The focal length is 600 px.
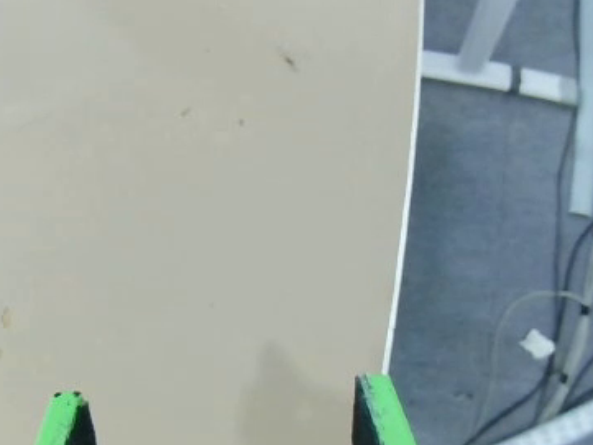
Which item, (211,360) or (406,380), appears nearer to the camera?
(211,360)

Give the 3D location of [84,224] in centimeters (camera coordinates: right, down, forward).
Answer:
(-12.3, 0.0, 33.2)

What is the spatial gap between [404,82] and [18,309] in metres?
0.26

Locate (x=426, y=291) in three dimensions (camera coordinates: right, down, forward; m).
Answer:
(0.266, 0.136, 1.191)

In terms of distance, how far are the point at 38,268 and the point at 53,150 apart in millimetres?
74

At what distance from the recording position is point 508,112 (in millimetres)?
1246

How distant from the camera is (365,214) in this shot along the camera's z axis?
1.053 ft

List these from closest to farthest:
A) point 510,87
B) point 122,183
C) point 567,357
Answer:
1. point 122,183
2. point 567,357
3. point 510,87

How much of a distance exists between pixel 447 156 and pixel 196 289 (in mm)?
1006

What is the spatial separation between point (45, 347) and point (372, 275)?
0.19 metres

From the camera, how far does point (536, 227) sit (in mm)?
1199

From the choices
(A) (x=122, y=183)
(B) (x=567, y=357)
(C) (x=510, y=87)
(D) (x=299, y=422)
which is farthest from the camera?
(C) (x=510, y=87)

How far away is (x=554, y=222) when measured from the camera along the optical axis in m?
1.20

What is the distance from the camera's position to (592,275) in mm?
1171

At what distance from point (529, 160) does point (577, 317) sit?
1.139ft

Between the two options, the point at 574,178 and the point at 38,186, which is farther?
the point at 574,178

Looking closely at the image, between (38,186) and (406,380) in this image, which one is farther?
(406,380)

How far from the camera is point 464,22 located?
1291 millimetres

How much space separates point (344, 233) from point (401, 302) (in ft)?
2.97

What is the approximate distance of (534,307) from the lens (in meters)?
1.17

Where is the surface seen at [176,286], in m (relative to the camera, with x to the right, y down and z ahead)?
(-0.066, 0.035, 0.322)

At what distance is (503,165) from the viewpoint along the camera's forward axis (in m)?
1.23

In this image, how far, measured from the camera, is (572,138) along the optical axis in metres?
1.23
